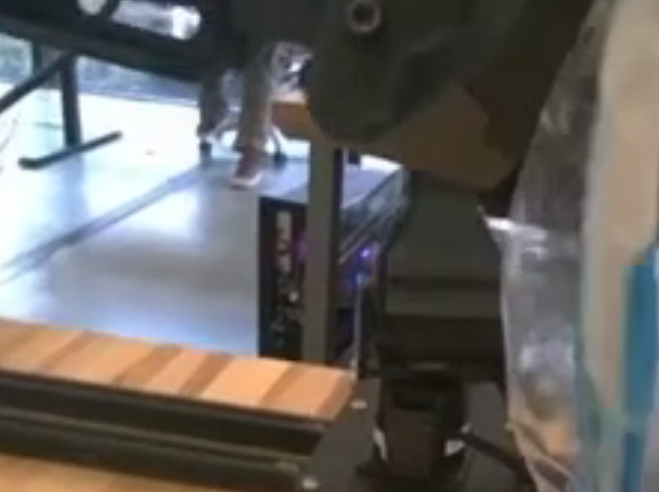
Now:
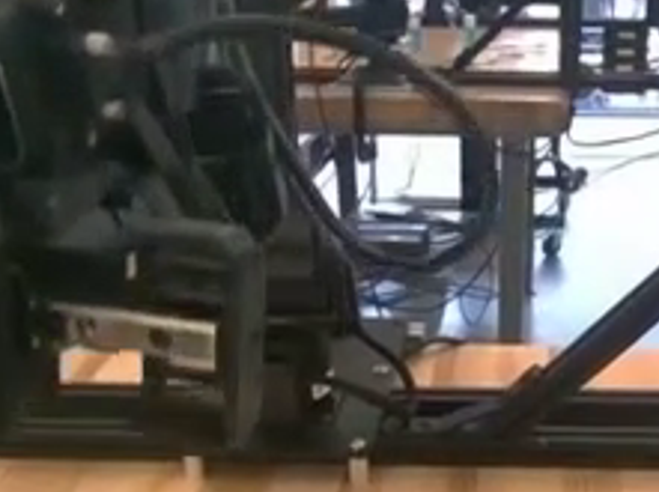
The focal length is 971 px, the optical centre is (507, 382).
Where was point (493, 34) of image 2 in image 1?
hidden
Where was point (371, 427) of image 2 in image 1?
out of view
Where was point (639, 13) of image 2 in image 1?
out of view
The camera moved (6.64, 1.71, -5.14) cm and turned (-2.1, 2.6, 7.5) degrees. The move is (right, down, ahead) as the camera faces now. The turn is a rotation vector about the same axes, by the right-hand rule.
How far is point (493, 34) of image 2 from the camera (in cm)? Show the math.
In image 1: hidden, so can't triangulate
Estimated depth ≈ 205.0 cm
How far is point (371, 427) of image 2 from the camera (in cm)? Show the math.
In image 1: out of view, so can't triangulate
Estimated depth ≈ 61.7 cm
